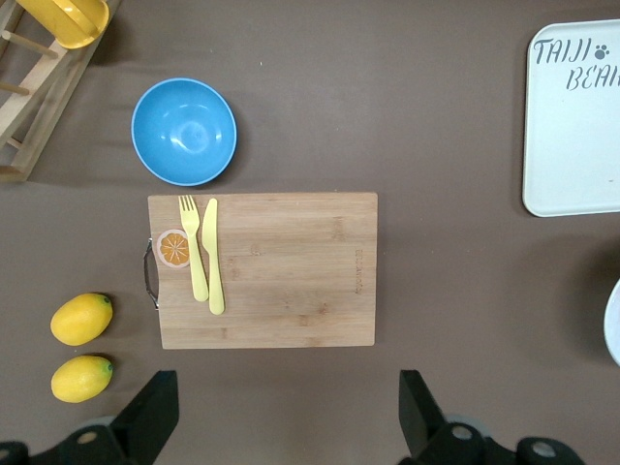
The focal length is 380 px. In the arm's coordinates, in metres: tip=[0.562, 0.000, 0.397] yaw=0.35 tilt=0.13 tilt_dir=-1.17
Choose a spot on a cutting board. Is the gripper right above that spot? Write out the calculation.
Cutting board: pixel (292, 280)
Where the gripper would land: (303, 221)
Offset right in the picture ≈ -0.020 m
Offset up in the picture ≈ -0.089 m
Picture right, in the arm's axes = (cos(yaw), sin(yaw)) = (cos(0.35), sin(0.35)) = (0.939, 0.343)
Picture up, in the arm's axes = (-sin(yaw), cos(yaw)) = (-0.343, 0.939)
Move = offset right × picture right + offset up × picture up = -0.020 × (0.939, 0.343) + (-0.089) × (-0.343, 0.939) = (0.012, -0.090) m
Goal = tip + move = (0.562, 0.000) + (0.012, -0.090) = (0.574, -0.090) m
Length of the move = √(0.012² + (-0.090)²) = 0.091 m
Lined up (within 0.02 m)? 0.091 ≥ 0.02, so no
